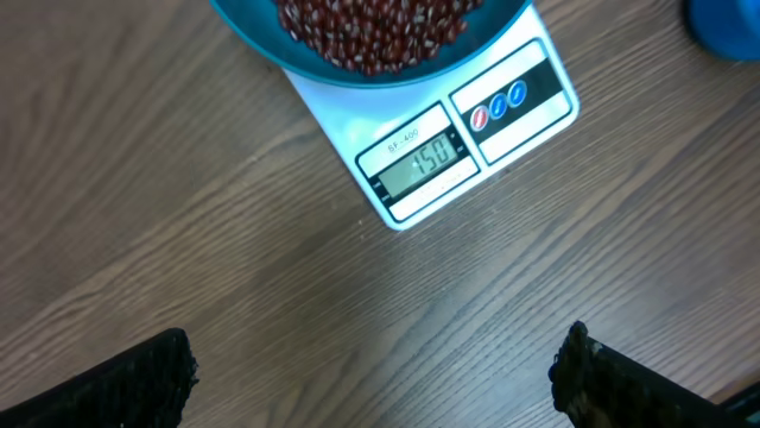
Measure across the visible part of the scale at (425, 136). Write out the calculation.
True size ≈ 15.3 cm
Edges: (340, 155), (543, 26)
Size in the image = sqrt((543 - 340)^2 + (155 - 26)^2) = 241 px
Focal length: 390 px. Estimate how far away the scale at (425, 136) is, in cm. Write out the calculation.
Distance = focal length * true size / size in the image = 390 * 15.3 / 241 = 24.8 cm
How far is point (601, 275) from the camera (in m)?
0.292
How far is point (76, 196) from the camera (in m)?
0.279
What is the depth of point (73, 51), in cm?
26.4
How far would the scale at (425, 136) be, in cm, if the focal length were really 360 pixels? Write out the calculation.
Distance = focal length * true size / size in the image = 360 * 15.3 / 241 = 22.9 cm
